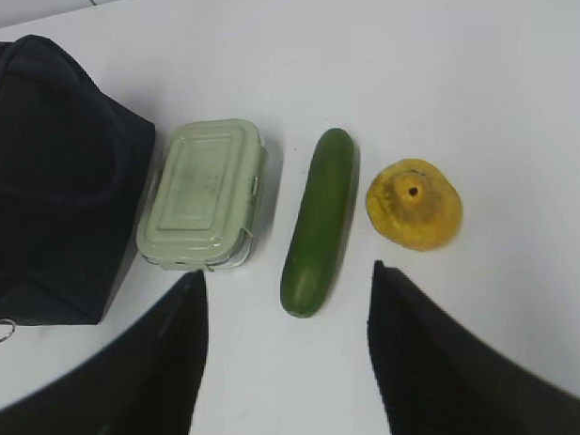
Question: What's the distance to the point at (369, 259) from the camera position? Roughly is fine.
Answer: ~0.40 metres

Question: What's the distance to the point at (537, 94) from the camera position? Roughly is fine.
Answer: ~0.41 metres

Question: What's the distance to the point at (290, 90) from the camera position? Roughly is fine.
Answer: ~0.51 metres

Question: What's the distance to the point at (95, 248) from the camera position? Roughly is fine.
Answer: ~0.42 metres

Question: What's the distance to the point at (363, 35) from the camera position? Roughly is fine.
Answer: ~0.51 metres

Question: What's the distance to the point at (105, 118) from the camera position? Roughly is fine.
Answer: ~0.40 metres

